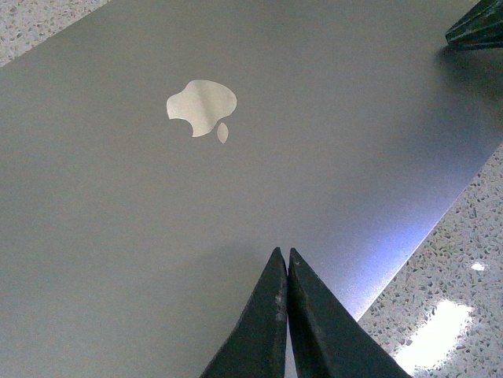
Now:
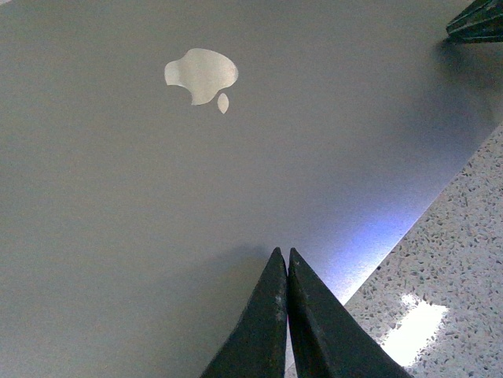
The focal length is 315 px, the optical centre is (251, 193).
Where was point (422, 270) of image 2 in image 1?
[430, 285]
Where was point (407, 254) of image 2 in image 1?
[414, 269]
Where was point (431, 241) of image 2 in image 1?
[439, 255]
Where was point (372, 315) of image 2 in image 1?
[380, 331]
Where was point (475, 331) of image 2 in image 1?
[487, 345]
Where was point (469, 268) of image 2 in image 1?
[480, 280]
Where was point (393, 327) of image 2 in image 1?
[402, 343]
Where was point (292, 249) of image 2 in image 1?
on the gripper
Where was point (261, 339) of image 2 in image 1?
on the gripper
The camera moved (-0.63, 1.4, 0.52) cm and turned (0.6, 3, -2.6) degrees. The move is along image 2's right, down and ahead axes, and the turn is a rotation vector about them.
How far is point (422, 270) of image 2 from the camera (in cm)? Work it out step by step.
Same point in image 1: (430, 285)
Lens distortion: small
Without the rotation = (430, 285) rotated by (-0.6, -3, 2.6) degrees = (405, 293)
Disparity in y = 293 - 270 = 23 px
Pixels from centre = 293 - 193 = 100 px
Depth = (focal length · move down - pixels from centre · move ahead) / disparity = (315 · 1.4 - 100 · 0.52) / 23 = (441 - 52) / 23 = 389 / 23 = 16.9 cm
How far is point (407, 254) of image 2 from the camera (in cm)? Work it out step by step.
Same point in image 1: (414, 269)
Lens distortion: small
Without the rotation = (414, 269) rotated by (-0.6, -3, 2.6) degrees = (390, 277)
Disparity in y = 277 - 254 = 23 px
Pixels from centre = 277 - 193 = 84 px
Depth = (focal length · move down - pixels from centre · move ahead) / disparity = (315 · 1.4 - 84 · 0.52) / 23 = (441 - 43.68) / 23 = 397.32 / 23 = 17.3 cm
